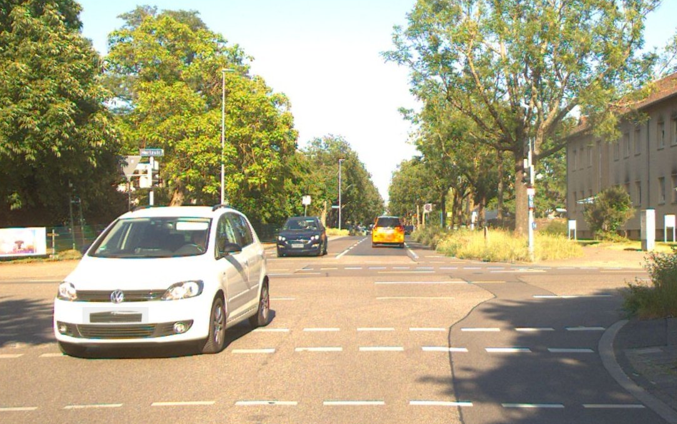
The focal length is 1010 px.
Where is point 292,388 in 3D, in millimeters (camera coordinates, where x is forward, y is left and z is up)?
(8741, 391, -1448)

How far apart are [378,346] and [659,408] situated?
159 inches

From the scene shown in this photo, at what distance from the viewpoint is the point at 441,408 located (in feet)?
25.7

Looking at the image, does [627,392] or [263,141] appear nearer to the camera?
[627,392]

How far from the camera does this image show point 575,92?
117 ft

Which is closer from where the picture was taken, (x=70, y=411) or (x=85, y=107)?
(x=70, y=411)

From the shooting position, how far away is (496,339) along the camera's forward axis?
12029 millimetres

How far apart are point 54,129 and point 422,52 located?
1483 centimetres

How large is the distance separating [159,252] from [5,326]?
411cm

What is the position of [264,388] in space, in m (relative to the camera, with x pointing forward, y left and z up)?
(8.78, 0.63, -1.45)

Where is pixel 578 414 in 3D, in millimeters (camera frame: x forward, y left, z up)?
(7617, -1842, -1481)

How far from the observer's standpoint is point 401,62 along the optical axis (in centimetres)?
3879

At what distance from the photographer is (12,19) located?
3067cm

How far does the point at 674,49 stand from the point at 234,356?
29.8m

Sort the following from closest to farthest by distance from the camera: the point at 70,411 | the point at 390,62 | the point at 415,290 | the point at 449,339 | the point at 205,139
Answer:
the point at 70,411, the point at 449,339, the point at 415,290, the point at 390,62, the point at 205,139

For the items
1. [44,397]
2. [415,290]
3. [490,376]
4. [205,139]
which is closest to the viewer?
[44,397]

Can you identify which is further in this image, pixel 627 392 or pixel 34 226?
pixel 34 226

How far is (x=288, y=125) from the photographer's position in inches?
2153

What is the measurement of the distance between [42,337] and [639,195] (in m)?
48.0

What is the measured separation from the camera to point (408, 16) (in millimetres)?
38700

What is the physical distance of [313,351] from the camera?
36.5 ft

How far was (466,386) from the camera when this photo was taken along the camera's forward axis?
8829 millimetres

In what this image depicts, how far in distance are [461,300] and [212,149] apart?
37.7 metres
